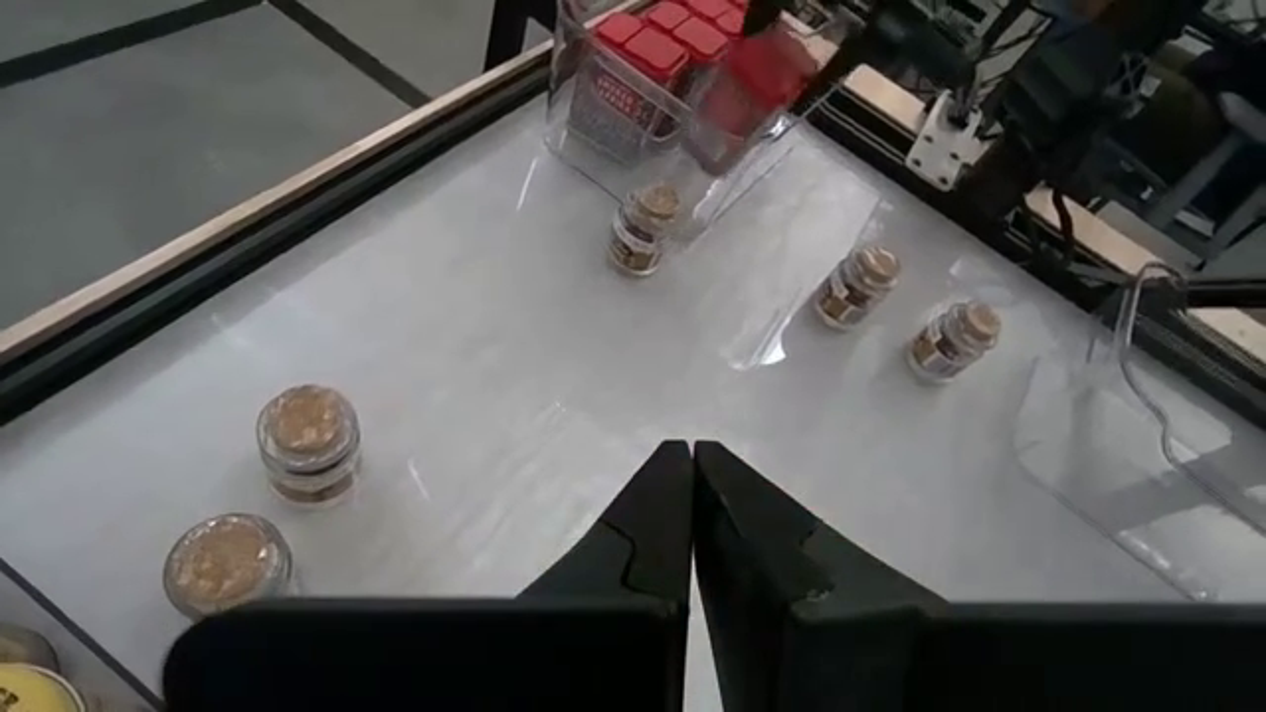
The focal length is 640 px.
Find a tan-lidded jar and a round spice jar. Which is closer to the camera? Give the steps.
Tan-lidded jar: pixel (859, 283), depth ~ 45.4 cm
Round spice jar: pixel (305, 426), depth ~ 26.5 cm
Depths: 26.5 < 45.4
Closer to the camera: round spice jar
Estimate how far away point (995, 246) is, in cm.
60.7
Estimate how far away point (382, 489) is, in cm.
32.0
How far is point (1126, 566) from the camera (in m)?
0.442
